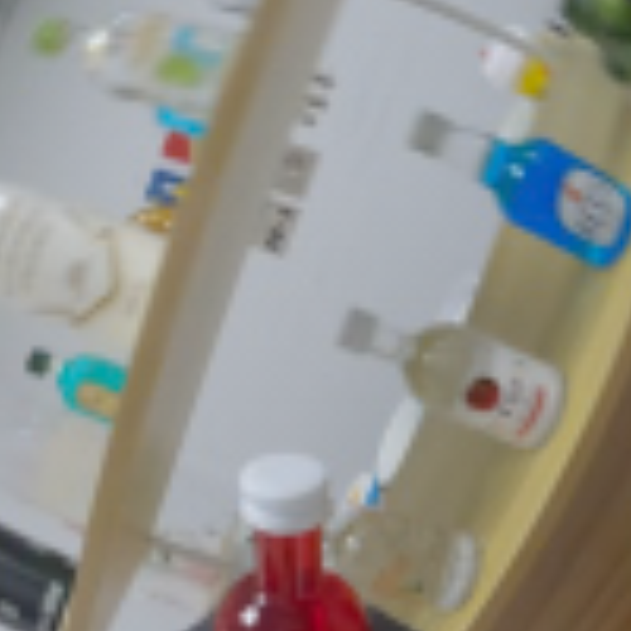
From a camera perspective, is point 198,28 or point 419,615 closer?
point 198,28

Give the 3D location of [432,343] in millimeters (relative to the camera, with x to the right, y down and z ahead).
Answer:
(47, 11, 217)

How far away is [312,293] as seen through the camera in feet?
6.66

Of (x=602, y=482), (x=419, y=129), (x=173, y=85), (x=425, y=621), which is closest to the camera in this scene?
(x=173, y=85)

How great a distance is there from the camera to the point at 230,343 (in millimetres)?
2053

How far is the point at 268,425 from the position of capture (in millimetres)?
2094

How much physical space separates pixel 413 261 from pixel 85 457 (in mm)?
1864

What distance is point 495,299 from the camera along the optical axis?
0.34 metres

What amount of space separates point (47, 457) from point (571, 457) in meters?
0.22

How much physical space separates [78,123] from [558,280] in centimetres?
211.2

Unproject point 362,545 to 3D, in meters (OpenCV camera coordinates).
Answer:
(0.022, 0.098, 0.222)

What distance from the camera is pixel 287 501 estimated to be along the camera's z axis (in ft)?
0.30

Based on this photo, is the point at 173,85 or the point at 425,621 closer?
the point at 173,85

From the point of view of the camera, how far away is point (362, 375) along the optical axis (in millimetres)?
2068

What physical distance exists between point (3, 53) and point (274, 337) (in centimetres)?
169.9

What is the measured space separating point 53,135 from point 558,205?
2.19m

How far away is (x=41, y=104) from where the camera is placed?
75.88 inches

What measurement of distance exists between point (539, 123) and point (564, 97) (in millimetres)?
38

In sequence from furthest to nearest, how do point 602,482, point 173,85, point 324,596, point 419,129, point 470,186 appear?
point 470,186 > point 602,482 > point 419,129 > point 173,85 > point 324,596

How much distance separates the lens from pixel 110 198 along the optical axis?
1.98 m

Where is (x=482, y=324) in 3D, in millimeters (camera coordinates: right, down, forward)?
(110, 5, 351)

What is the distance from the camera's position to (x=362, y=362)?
2.06 meters

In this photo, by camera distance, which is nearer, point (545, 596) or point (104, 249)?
point (104, 249)
